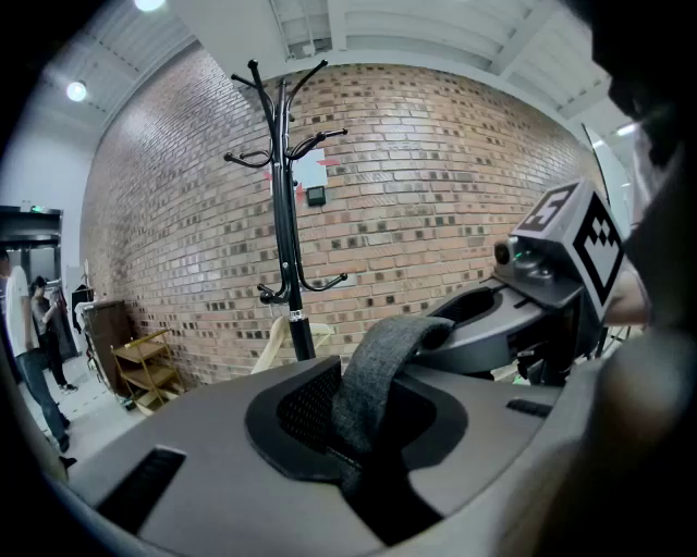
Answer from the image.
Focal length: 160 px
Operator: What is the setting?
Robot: An indoor room with a brick wall
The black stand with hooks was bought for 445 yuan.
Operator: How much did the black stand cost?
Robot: 445 yuan
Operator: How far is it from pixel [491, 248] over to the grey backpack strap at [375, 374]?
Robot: approx. 40.5in
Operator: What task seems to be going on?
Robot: Handling a grey fabric strip with grippers
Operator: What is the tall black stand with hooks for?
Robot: It is used for hanging coats, hats and bags.
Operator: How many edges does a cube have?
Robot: A cube has twelve edges.
